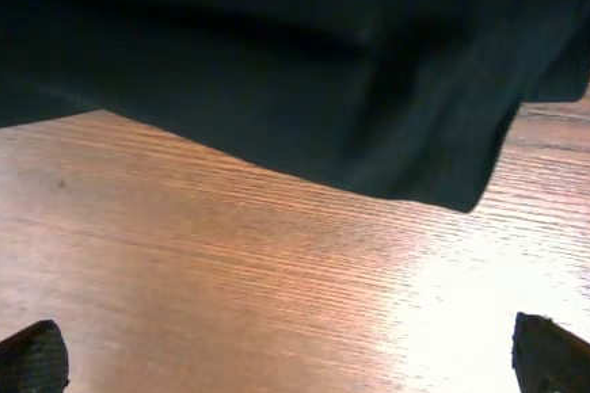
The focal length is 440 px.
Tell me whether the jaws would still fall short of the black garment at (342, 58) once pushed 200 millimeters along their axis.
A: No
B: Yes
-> A
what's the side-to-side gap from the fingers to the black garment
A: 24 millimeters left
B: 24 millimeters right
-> B
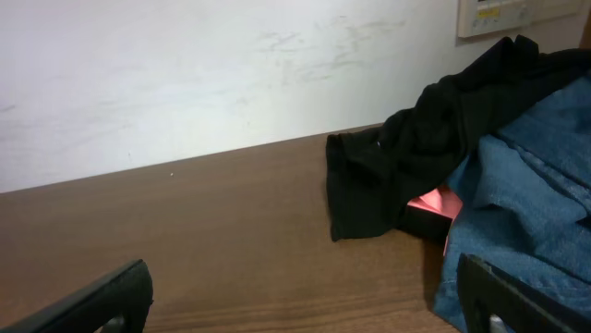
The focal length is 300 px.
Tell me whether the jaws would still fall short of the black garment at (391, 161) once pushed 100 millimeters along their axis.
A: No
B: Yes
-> B
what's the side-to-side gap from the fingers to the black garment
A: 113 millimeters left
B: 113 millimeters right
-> B
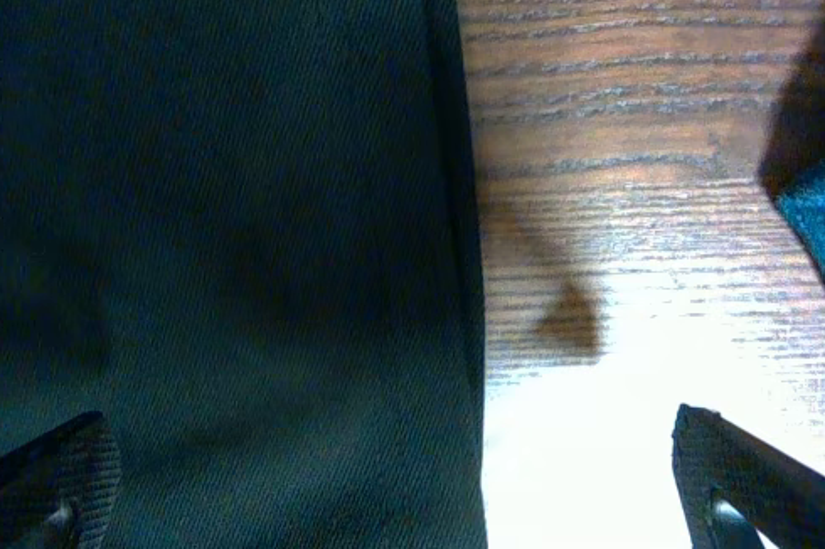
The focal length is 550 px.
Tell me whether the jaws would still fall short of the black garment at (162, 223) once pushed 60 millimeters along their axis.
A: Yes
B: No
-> B
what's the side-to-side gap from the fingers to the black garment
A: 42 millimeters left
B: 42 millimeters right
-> A
